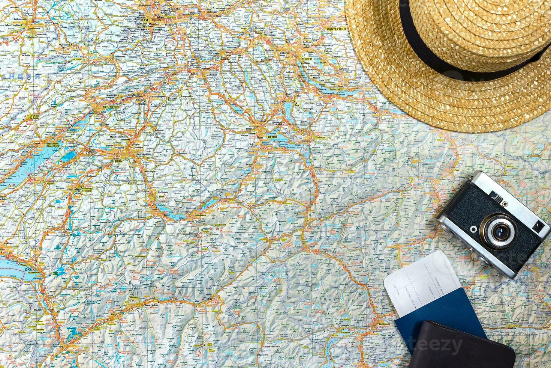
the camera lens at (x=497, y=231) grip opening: 4 cm.
